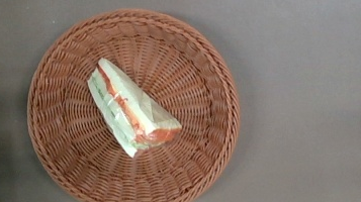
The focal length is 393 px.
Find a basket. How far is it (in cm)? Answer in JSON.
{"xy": [53, 145], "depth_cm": 56.3}
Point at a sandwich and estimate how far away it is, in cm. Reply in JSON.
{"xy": [131, 108], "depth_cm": 49.0}
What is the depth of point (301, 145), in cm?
60.6
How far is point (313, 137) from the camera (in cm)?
60.4
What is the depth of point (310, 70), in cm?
58.9
